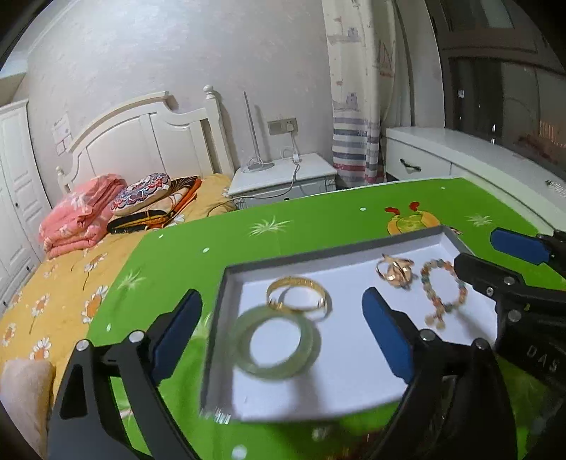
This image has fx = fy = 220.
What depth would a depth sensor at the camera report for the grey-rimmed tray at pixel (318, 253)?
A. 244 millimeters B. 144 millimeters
A. 244 millimeters

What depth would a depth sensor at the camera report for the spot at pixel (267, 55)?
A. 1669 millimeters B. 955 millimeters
B. 955 millimeters

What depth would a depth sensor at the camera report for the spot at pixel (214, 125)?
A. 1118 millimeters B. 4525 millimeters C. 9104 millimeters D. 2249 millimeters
A. 1118 millimeters

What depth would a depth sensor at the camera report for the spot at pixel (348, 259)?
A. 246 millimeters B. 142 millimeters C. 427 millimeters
A. 246 millimeters

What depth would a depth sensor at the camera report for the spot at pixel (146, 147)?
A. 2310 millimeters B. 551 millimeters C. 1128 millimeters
C. 1128 millimeters

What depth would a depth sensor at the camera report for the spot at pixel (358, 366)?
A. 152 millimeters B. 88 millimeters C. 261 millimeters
A. 152 millimeters

